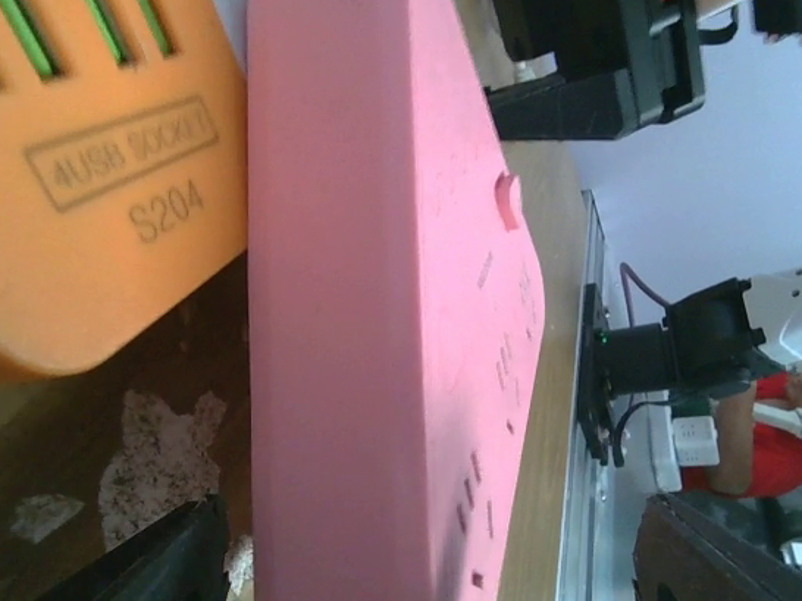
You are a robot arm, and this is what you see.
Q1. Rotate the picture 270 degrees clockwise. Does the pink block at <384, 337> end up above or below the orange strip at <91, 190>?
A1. above

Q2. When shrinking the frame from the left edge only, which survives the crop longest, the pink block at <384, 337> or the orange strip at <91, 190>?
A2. the pink block

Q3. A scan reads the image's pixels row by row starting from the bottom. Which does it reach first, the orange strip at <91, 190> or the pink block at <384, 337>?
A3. the pink block

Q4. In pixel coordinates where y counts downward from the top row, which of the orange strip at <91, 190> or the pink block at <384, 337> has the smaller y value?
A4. the orange strip

